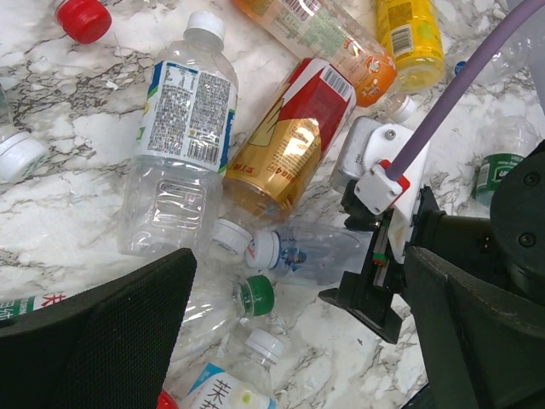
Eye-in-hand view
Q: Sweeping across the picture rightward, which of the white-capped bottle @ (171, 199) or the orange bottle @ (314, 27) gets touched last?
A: The orange bottle.
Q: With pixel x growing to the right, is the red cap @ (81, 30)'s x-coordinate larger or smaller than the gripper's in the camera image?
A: Smaller.
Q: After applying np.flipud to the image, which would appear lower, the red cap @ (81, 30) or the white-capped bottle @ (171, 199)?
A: The red cap.
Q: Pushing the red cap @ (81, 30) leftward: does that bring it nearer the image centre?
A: No.
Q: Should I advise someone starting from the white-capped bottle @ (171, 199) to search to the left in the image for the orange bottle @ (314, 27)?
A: No.
